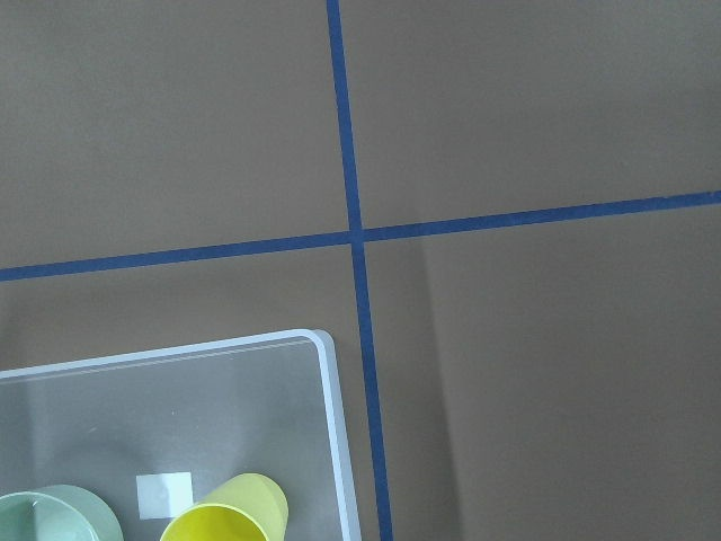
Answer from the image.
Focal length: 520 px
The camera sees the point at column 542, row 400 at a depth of 15.6 inches.
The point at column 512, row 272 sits 15.7 inches from the camera.
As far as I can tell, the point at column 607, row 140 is 15.5 inches from the camera.
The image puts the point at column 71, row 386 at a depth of 16.7 inches.
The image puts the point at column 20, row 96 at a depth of 16.9 inches.
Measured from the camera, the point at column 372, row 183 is 16.0 inches away.
